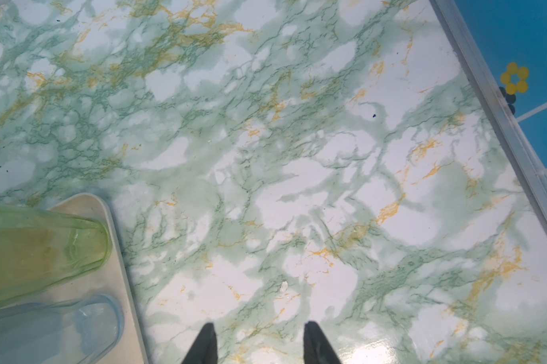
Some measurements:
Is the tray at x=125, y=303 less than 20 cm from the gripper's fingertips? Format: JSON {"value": false}
